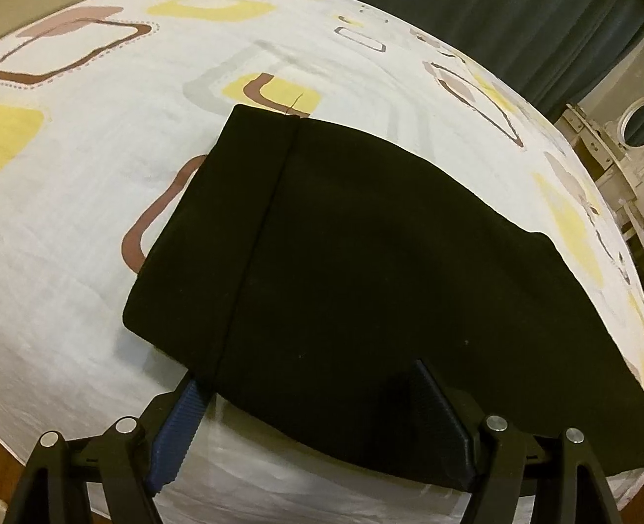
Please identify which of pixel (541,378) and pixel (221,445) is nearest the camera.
Pretty sure it's pixel (221,445).
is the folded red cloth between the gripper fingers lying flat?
The cloth by the gripper fingers is black or very dark, not red.
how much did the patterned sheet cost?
can't tell from a photo
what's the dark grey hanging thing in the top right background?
looks like a curtain
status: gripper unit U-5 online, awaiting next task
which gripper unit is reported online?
The status message says gripper unit U-5 is online.
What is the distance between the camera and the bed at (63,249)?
The bed at (63,249) sits about 11.3 cm away.
